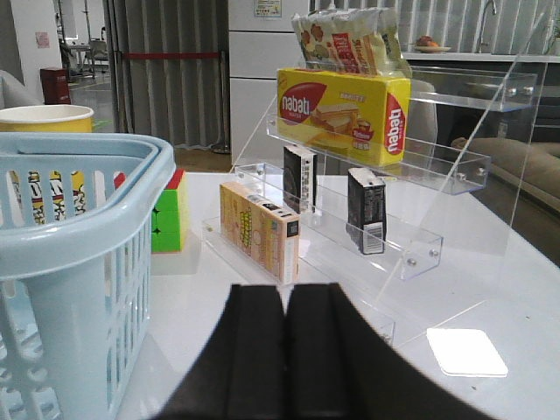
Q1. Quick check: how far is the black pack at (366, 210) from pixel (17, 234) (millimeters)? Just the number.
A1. 290

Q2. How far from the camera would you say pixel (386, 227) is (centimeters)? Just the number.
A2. 42.1

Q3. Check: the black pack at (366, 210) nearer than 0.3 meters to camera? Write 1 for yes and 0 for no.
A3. 0

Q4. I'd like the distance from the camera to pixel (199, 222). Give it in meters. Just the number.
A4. 0.676

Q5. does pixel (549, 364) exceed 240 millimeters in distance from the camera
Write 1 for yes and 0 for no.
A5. 1

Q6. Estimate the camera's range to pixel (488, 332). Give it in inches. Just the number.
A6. 17.2

